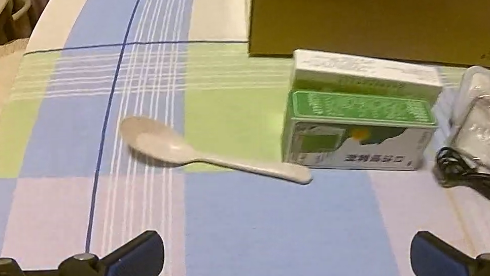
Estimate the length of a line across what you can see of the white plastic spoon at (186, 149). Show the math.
Physical size ≈ 12.9 cm
Edges: (119, 128), (278, 178)
Size in pixels = √((278 − 119)² + (178 − 128)²) = 167 px
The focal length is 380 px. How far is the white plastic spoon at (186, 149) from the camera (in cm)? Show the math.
Distance = focal length × physical size / size in pixels = 380 × 12.9 / 167 = 29.4 cm
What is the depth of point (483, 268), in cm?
8.5
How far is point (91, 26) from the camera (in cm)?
37.8
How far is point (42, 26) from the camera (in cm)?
37.0
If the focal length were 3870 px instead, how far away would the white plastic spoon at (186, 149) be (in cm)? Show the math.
Distance = focal length × physical size / size in pixels = 3870 × 12.9 / 167 = 298.9 cm
